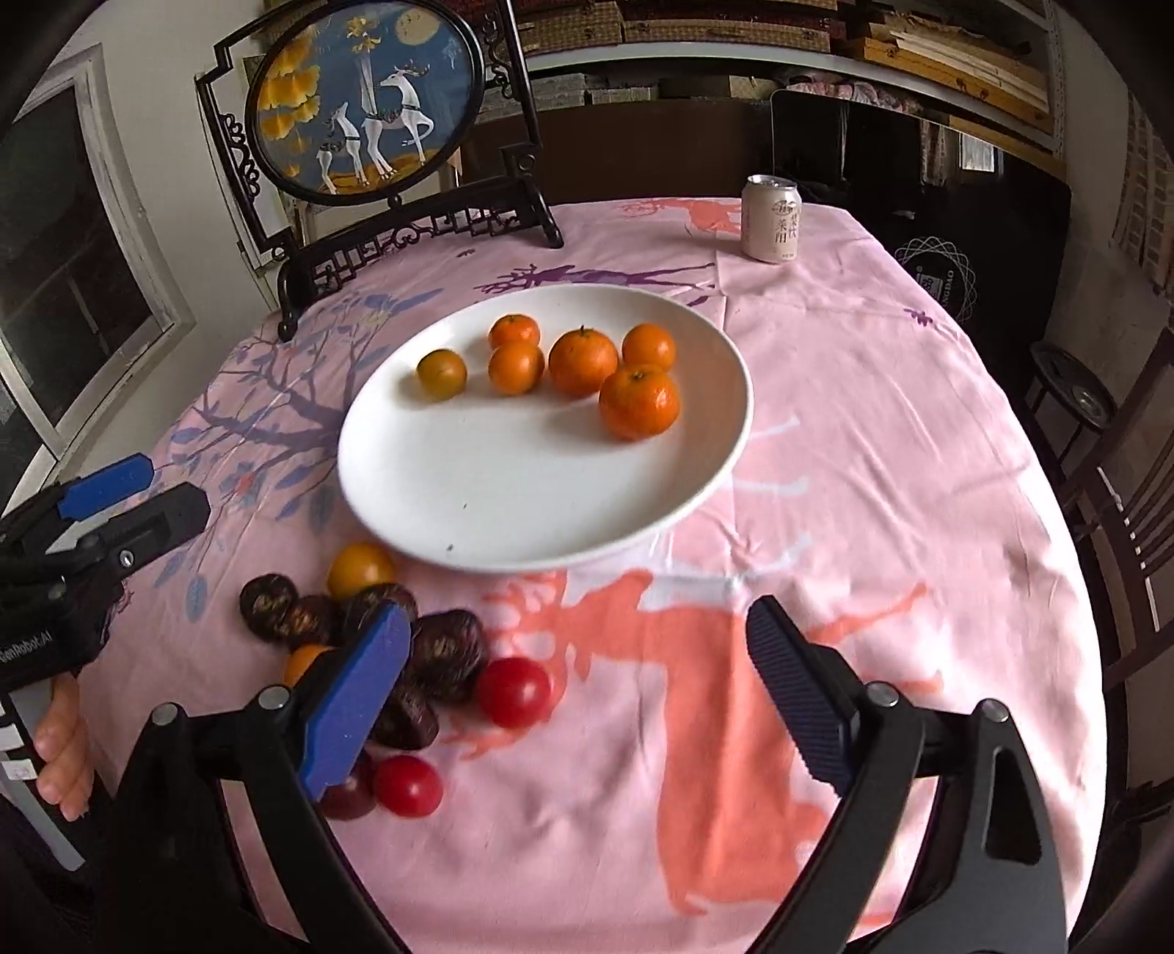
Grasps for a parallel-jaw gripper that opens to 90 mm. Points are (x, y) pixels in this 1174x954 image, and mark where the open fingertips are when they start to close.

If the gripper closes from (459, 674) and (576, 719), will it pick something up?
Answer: No

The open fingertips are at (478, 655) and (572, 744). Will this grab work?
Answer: No

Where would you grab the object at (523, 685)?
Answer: [[481, 742], [555, 648]]

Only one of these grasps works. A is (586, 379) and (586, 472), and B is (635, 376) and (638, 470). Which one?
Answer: B

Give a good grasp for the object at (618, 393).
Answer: [[591, 429], [690, 420]]

